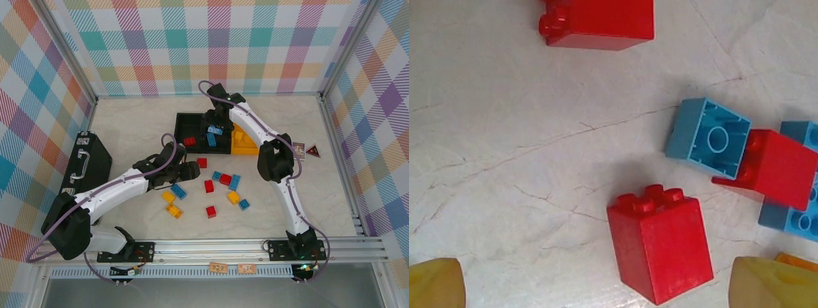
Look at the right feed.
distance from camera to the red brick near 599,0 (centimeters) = 16.9
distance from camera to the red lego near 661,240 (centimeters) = 18.7
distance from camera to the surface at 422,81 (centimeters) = 16.9
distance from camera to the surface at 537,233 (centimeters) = 19.5
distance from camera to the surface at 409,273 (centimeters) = 8.2
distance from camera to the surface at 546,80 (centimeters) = 19.3
